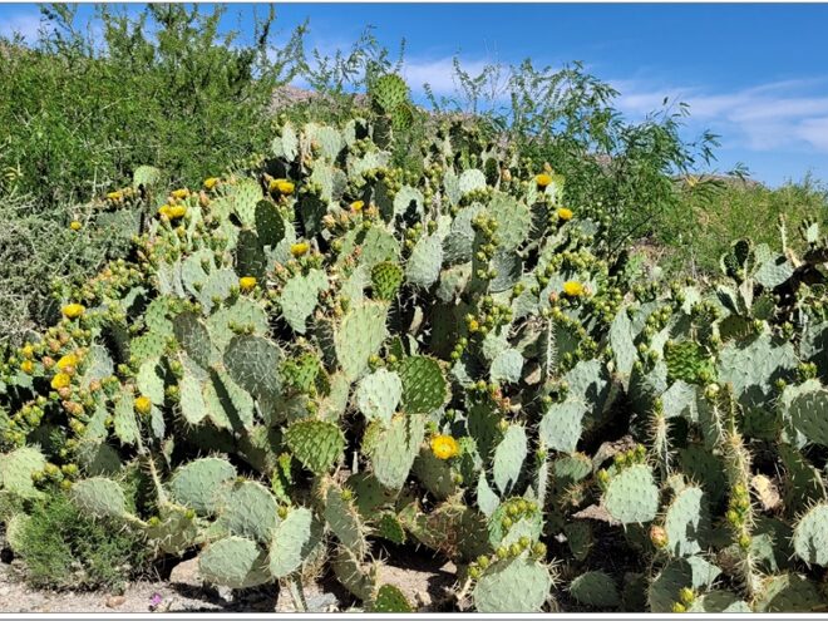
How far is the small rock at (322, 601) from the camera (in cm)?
276.2
